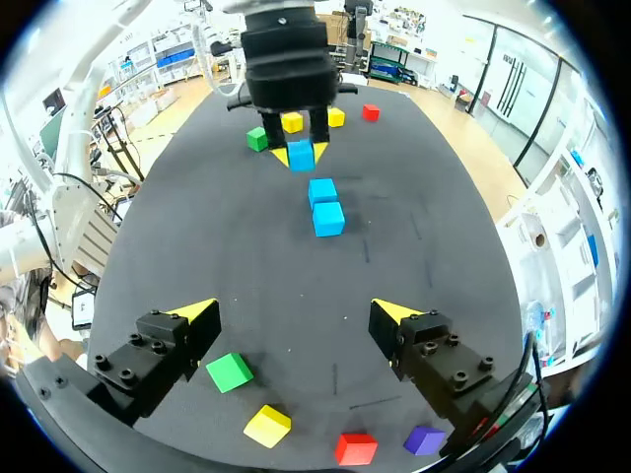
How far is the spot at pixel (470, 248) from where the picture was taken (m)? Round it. Depth: 0.25 metres.
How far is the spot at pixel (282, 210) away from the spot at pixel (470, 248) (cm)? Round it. My estimate is 30 centimetres.
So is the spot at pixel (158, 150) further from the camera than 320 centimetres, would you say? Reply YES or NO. NO
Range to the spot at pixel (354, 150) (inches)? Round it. Maybe 14 inches.
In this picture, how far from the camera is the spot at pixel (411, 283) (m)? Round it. Estimated at 0.22 metres.
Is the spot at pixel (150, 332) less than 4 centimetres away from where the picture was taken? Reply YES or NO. NO
